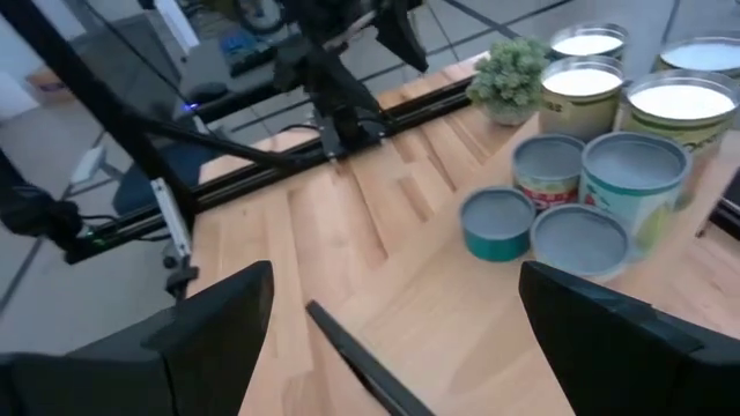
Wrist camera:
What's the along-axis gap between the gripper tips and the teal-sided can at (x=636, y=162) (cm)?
Roughly 17.2 centimeters.

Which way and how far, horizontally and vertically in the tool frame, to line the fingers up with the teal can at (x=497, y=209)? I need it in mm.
107 millimeters right, then 62 millimeters down.

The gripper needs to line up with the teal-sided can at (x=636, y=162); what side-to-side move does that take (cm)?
18.8 centimeters right.

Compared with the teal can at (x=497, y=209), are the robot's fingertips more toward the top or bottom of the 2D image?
Bottom.

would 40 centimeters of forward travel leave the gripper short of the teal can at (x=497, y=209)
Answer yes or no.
No.

